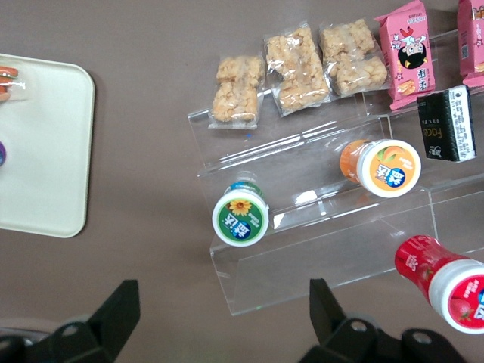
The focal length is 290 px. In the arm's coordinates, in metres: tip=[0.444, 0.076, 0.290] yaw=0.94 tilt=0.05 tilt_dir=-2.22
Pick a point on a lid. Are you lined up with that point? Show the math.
Lid: at (240, 212)
Where the gripper would land: (242, 220)
Error right in the picture ≈ -0.002 m
Error up in the picture ≈ 0.008 m
Picture right, in the arm's axes = (cos(yaw), sin(yaw)) = (cos(0.94), sin(0.94)) = (0.590, 0.808)
Picture up, in the arm's axes = (-sin(yaw), cos(yaw)) = (-0.808, 0.590)
Move = error right × picture right + error up × picture up = -0.002 × (0.590, 0.808) + 0.008 × (-0.808, 0.590) = (-0.008, 0.003) m
Target = tip + move = (0.444, 0.076) + (-0.008, 0.003) = (0.436, 0.079) m
Distance to move = √((-0.008)² + 0.003²) = 0.009 m
Lined up (within 0.02 m)? 0.009 < 0.02, so yes
